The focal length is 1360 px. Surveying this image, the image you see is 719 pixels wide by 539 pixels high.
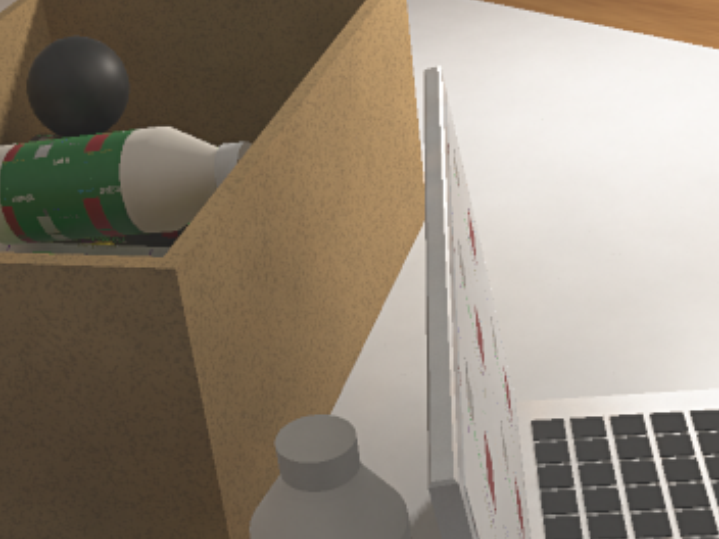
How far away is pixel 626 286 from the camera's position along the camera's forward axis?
0.814m

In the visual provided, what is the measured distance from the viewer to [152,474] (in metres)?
0.587

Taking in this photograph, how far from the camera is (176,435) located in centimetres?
57.2

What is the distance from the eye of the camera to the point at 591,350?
75.8 centimetres
